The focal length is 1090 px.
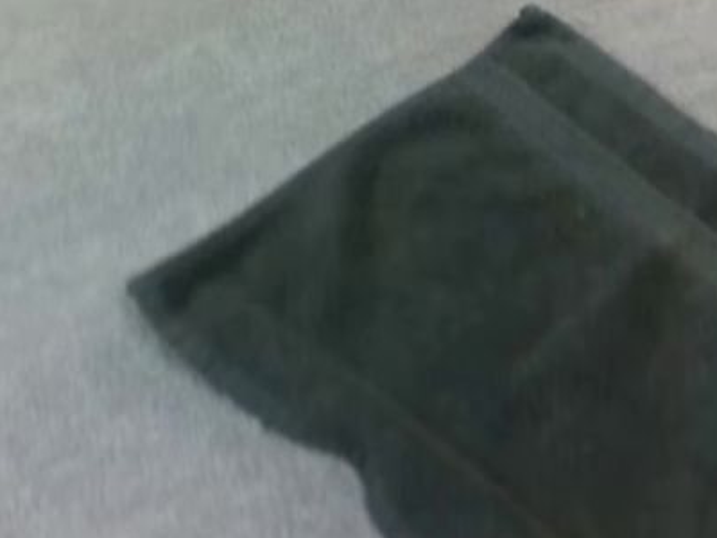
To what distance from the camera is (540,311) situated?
1.345 feet

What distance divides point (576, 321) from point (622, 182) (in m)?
0.065

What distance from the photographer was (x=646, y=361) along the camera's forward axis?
1.323 feet

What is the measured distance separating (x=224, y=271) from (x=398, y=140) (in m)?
0.089

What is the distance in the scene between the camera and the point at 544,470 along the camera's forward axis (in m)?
0.384

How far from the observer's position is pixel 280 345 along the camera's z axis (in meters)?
0.399

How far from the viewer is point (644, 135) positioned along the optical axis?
44.7cm

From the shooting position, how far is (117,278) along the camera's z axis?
1.346 feet

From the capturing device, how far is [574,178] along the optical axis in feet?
1.424

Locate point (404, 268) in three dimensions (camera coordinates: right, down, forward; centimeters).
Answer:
(1.7, 0.0, 41.5)

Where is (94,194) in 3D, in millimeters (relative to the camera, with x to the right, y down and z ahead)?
(-104, -29, 423)

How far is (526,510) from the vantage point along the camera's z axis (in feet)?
1.240

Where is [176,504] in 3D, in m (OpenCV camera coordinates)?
(-0.063, 0.082, 0.378)

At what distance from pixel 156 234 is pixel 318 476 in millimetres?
111

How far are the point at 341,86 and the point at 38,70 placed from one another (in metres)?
0.125

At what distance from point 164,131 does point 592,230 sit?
6.81 inches

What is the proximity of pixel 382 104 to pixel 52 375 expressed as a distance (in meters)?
0.173

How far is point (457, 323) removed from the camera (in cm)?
40.6
